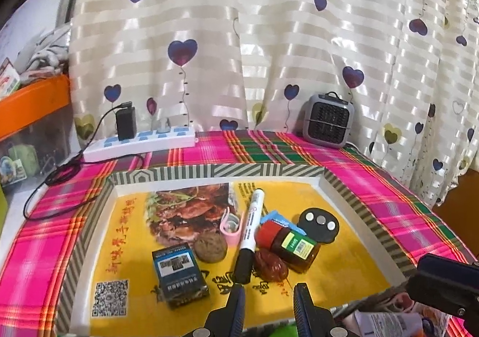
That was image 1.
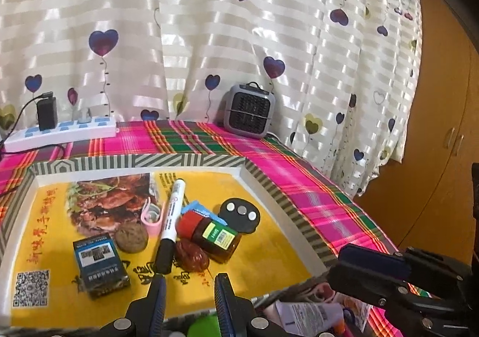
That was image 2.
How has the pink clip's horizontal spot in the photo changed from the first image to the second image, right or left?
left
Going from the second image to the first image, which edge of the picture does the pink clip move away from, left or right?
left
